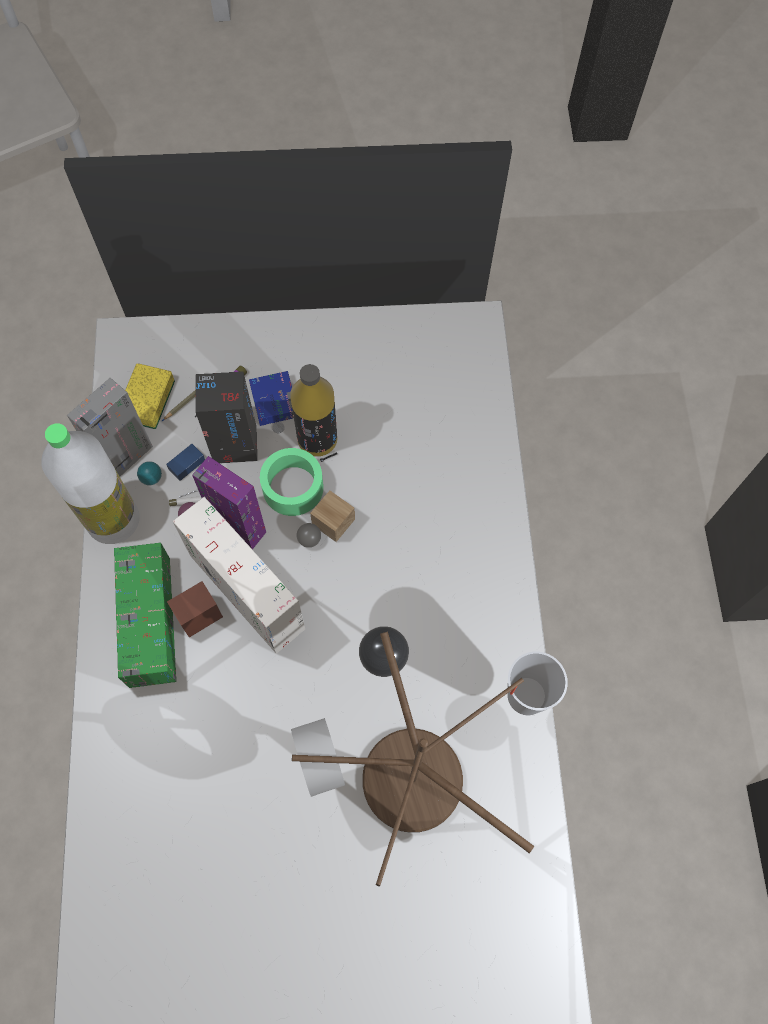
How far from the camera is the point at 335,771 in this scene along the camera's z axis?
1.283m

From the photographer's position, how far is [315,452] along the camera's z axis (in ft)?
5.386

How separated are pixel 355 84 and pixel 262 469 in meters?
2.061

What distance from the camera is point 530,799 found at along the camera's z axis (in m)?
1.447

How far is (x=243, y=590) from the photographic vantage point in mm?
1405

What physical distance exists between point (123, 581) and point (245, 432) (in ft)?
0.979

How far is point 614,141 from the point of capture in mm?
3095

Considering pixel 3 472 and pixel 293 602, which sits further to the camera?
pixel 3 472

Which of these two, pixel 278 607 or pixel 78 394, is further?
pixel 78 394

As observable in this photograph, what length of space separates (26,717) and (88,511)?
1139 mm

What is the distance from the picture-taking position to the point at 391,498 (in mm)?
1629

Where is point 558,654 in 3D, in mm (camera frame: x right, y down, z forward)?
(439, 359, 2463)

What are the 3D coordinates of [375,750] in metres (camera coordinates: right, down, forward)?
(-0.013, 0.355, 1.458)

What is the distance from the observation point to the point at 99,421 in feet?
4.851

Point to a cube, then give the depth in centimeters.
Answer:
(333, 516), 156.1 centimeters

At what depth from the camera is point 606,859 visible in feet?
7.477

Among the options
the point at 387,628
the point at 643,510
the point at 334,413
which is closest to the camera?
the point at 387,628

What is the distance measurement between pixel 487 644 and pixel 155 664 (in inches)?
20.01
